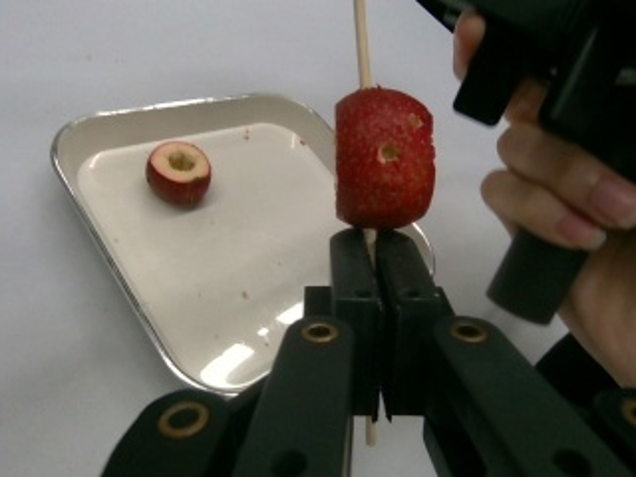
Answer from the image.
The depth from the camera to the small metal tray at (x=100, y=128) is 20.4 cm.
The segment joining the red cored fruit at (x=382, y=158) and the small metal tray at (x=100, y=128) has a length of 16.9 cm.
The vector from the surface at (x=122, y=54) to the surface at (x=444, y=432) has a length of 27.9 cm.
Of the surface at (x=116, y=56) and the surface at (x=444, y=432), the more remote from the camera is the surface at (x=116, y=56).
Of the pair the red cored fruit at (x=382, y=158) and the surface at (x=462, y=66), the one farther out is the surface at (x=462, y=66).
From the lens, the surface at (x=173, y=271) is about 18.7 cm away.
